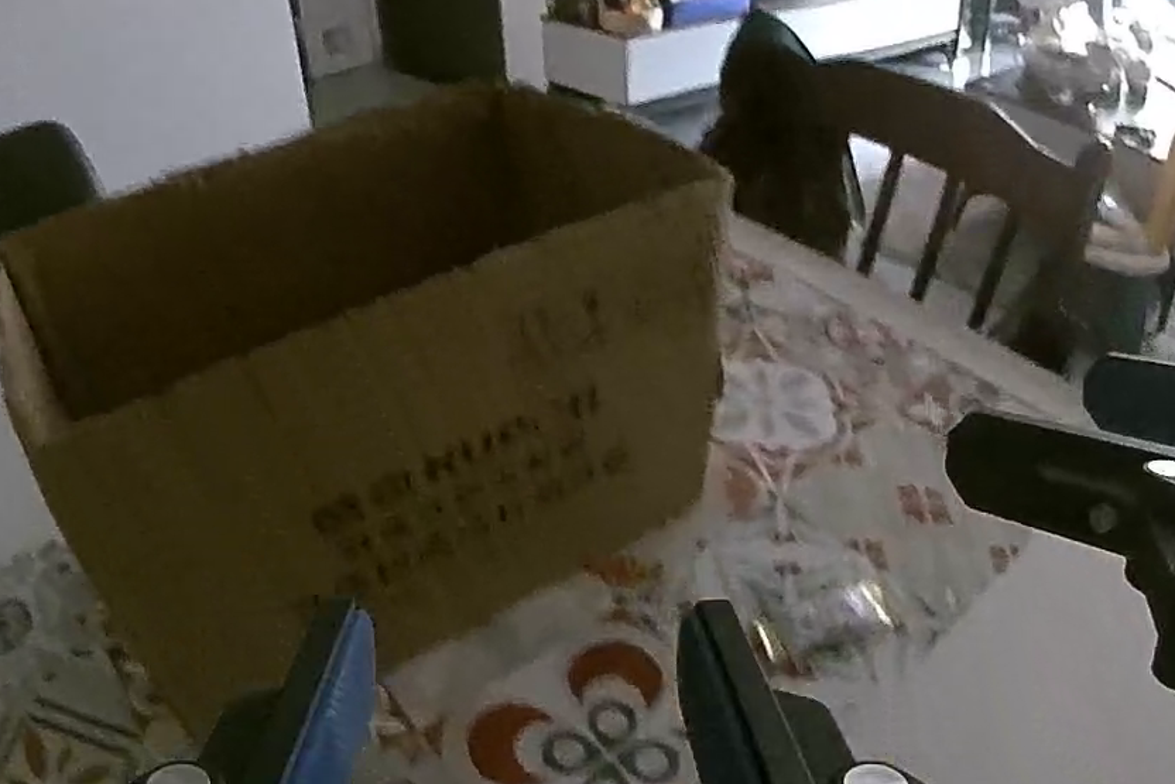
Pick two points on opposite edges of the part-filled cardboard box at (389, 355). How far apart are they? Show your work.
True size ≈ 20.6 cm
Opposite edges: (311, 136), (483, 619)
Size in pixels = √((483 - 311)² + (619 - 136)²) = 513 px
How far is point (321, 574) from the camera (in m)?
0.262
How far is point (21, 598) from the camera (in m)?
0.346
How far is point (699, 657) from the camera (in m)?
0.104
